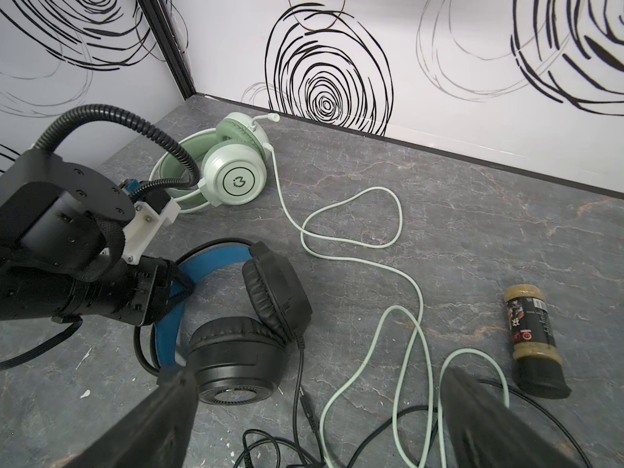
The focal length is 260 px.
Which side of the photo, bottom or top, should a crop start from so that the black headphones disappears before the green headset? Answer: Bottom
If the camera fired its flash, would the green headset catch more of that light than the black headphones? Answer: No
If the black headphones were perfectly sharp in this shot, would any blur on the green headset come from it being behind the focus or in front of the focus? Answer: Behind the focus
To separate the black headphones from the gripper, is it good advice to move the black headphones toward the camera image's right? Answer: No
